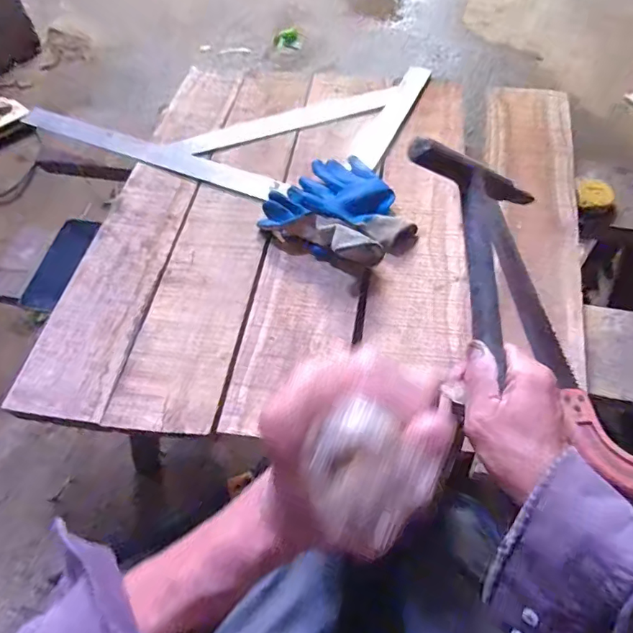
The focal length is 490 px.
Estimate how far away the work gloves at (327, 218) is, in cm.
68.1
